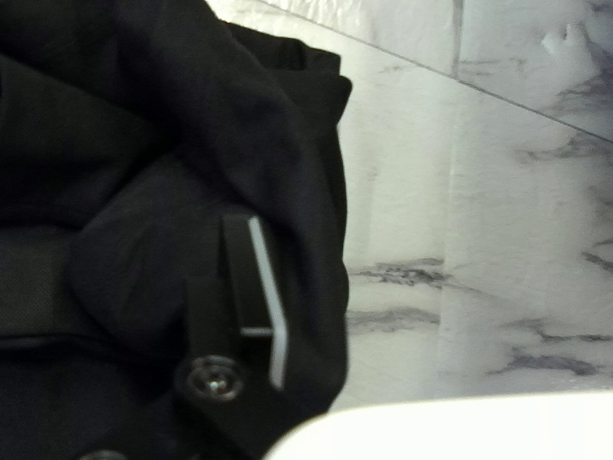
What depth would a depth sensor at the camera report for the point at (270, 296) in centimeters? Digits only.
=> 11.8
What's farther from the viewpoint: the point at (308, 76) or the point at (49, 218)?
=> point at (308, 76)
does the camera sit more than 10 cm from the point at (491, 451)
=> no
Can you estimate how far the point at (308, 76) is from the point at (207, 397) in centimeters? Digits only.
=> 21.2
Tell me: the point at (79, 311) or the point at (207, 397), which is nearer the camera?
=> point at (207, 397)
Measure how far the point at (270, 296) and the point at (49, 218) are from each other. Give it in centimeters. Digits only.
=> 14.1
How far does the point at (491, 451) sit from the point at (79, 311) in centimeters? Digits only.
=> 17.5
